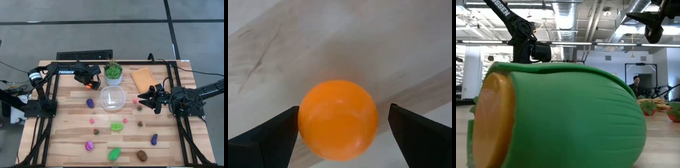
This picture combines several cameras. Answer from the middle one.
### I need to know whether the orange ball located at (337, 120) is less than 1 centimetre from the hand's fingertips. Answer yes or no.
no

